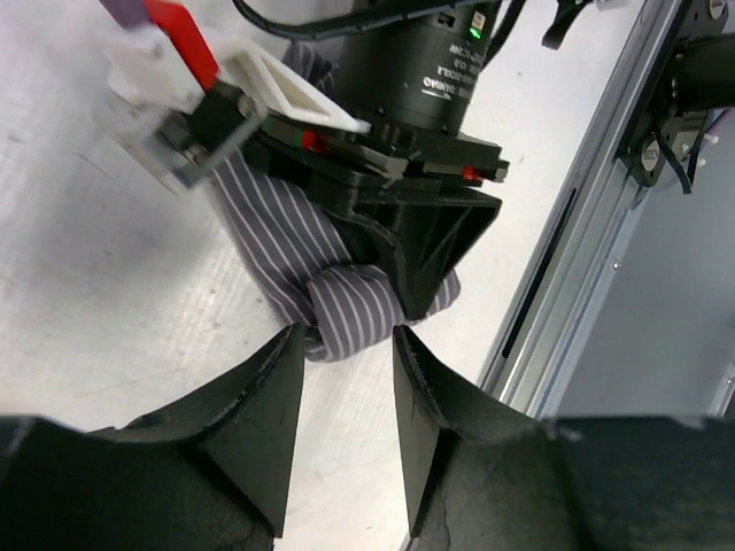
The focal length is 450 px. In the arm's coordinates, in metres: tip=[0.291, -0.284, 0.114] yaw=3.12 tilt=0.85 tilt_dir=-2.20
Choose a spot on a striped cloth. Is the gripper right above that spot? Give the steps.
Striped cloth: pixel (294, 251)
Spot straight below the gripper: (249, 276)
Error right in the image ≈ 0.025 m
Error up in the image ≈ 0.011 m
Image right, in the arm's axes = (cos(yaw), sin(yaw)) = (cos(3.12), sin(3.12)) = (-1.000, 0.022)
Image up, in the arm's axes = (-sin(yaw), cos(yaw)) = (-0.022, -1.000)
Move = error right × image right + error up × image up = 0.025 × (-1.000, 0.022) + 0.011 × (-0.022, -1.000) = (-0.025, -0.010) m
Goal = tip + move = (0.291, -0.284) + (-0.025, -0.010) = (0.266, -0.294) m
Length of the move = √((-0.025)² + (-0.010)²) = 0.027 m
Lined up (within 0.02 m)? 0.027 ≥ 0.02, so no
